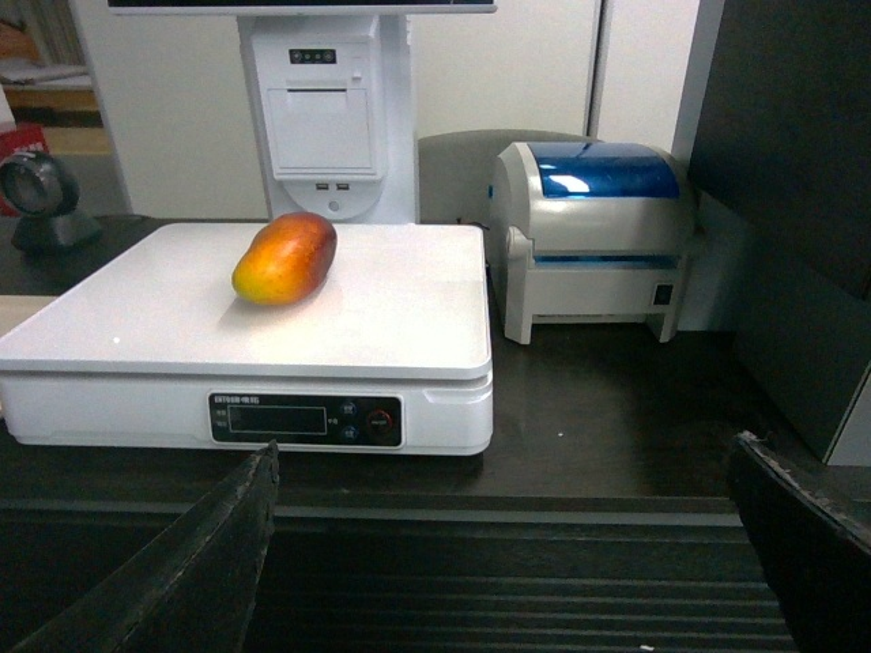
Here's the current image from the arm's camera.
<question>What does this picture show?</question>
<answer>A red and yellow mango rests on a white weighing scale, with a white machine with a blue cover standing to the right on a dark surface.</answer>
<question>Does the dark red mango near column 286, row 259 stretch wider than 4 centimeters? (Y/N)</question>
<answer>Y.</answer>
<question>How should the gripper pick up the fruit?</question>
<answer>Grip it gently around its middle so that it doesn't bruise or roll away.</answer>
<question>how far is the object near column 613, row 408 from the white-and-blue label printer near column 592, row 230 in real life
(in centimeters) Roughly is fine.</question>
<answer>16 centimeters.</answer>
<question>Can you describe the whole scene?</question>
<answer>A white scale with a small display panel on its front sits on a dark counter, with a reddish-yellow mango on top and an upright white unit behind it. To the right is a pale machine with a shiny blue cover, and a dark round object on a base stands at the far left. Two dark gripper fingers reach in from the bottom corners.</answer>
